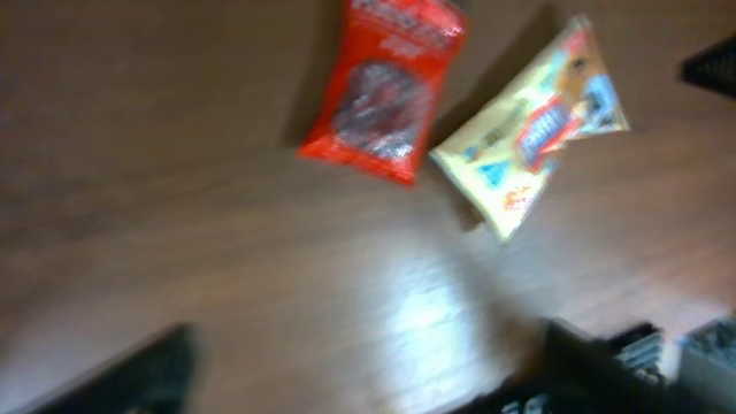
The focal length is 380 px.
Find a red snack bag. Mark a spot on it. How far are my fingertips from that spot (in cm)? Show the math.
Where the fingertips would meet: pixel (364, 339), depth ≈ 9.5 cm
Red snack bag: pixel (405, 33), depth ≈ 30.2 cm
Forward = object depth - fingertip depth = 30.2 - 9.5 = 20.7 cm
Right of the fingertips ≈ 3.1 cm
Down from the fingertips ≈ -17.5 cm
Distance = sqrt(forward^2 + right^2 + down^2) = sqrt(20.7^2 + 3.1^2 + (-17.5)^2) = 27.3 cm
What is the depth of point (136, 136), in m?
0.277
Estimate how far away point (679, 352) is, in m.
0.670
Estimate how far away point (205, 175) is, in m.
0.301
